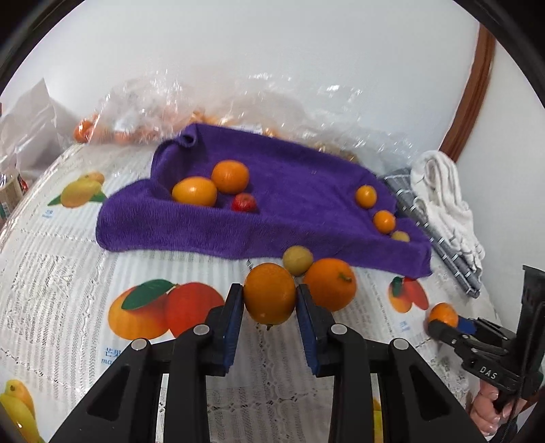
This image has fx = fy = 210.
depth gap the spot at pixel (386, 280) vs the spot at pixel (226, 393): 0.110 meters.
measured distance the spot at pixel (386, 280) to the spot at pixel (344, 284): 0.105 meters.
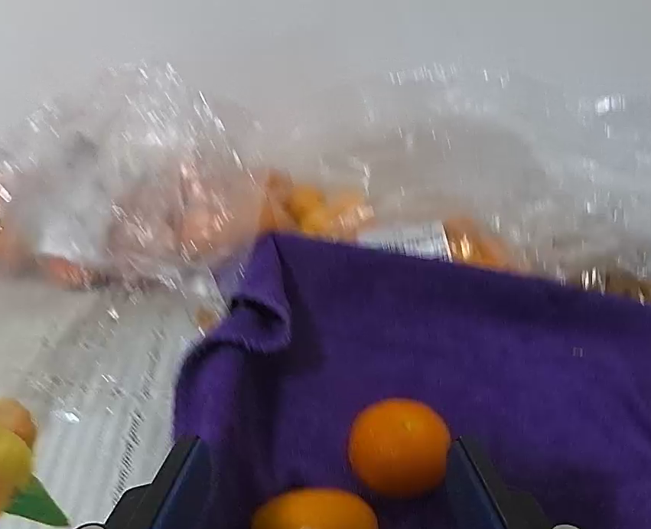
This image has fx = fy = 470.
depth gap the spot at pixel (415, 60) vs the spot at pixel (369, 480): 0.165 meters.
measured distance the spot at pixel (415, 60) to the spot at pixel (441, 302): 0.184 meters.
